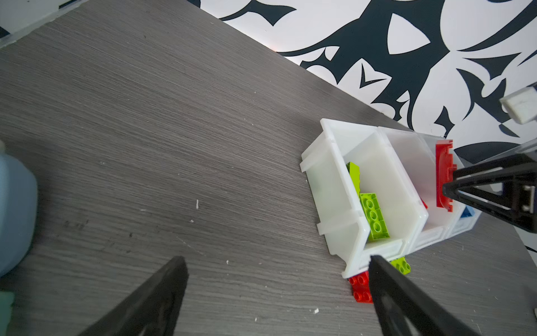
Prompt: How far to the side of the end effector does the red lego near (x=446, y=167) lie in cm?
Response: right 24.6 centimetres

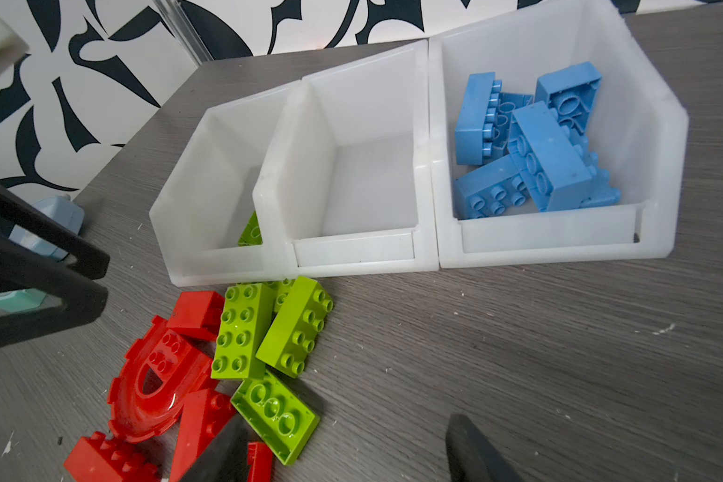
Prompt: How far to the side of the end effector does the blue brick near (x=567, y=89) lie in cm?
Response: right 14.4 centimetres

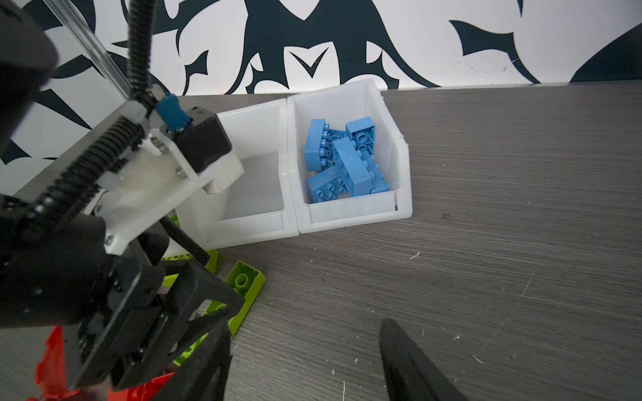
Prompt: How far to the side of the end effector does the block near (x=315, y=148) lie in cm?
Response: right 1.3 centimetres

